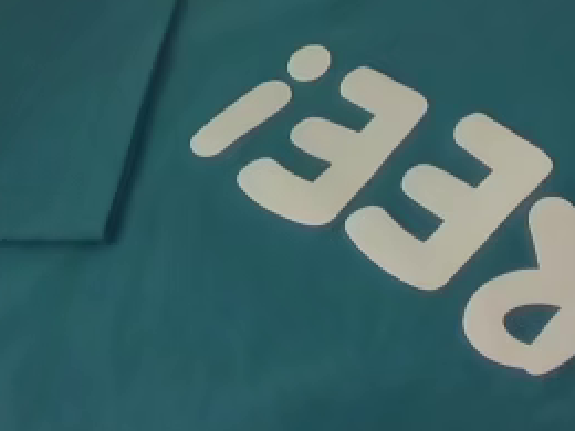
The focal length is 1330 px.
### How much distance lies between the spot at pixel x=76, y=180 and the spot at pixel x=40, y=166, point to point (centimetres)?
My estimate is 1.4cm.

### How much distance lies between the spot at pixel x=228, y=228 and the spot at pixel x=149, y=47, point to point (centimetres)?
My estimate is 7.6cm.

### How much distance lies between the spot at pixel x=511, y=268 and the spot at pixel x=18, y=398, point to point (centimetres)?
My estimate is 12.9cm.

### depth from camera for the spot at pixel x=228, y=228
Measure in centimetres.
Around 35.9cm.

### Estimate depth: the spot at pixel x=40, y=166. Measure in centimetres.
It's roughly 39.0cm from the lens.

